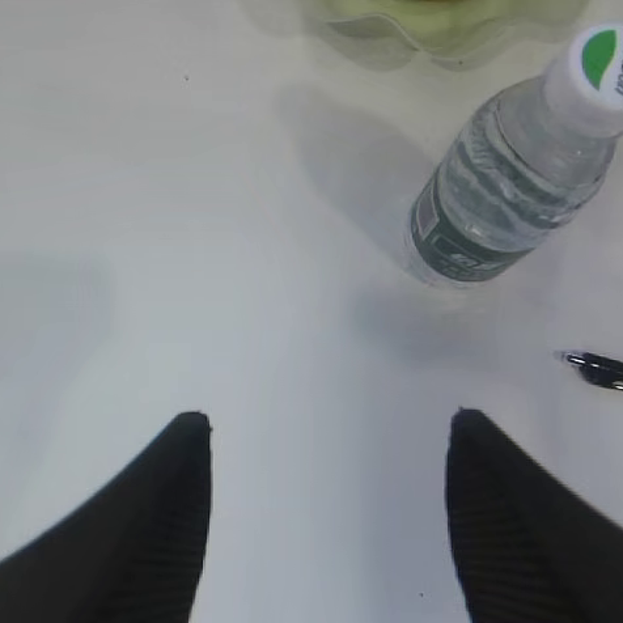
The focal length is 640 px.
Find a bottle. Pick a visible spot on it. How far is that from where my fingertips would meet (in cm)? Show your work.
Where the fingertips would meet: at (329, 457), depth ~ 12.0 cm
Bottle: at (530, 157), depth ~ 22.9 cm
Forward = object depth - fingertip depth = 22.9 - 12.0 = 10.9 cm
Right of the fingertips ~ 7.3 cm
Down from the fingertips ~ -7.8 cm
Total distance = sqrt(forward**2 + right**2 + down**2) = sqrt(10.9**2 + 7.3**2 + (-7.8)**2) = 15.3 cm
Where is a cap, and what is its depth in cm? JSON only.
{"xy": [606, 80], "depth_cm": 19.3}
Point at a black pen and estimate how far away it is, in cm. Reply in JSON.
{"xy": [606, 373], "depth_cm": 34.8}
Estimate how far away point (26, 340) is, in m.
0.324
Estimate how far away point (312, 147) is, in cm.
36.8
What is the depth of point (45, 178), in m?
0.346
